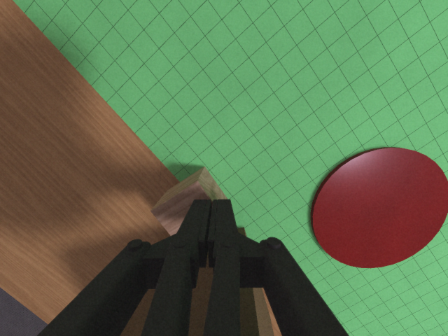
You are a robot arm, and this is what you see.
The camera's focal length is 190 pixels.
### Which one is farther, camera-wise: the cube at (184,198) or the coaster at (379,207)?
The coaster is more distant.

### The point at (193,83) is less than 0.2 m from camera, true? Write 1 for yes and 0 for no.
1

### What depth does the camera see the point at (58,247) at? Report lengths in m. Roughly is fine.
About 0.16 m.

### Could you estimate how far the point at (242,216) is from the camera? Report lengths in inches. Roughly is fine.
Estimated at 6 in.

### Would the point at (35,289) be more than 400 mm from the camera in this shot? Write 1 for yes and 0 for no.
0

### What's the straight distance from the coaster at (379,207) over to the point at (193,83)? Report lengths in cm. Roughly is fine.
That's roughly 15 cm.

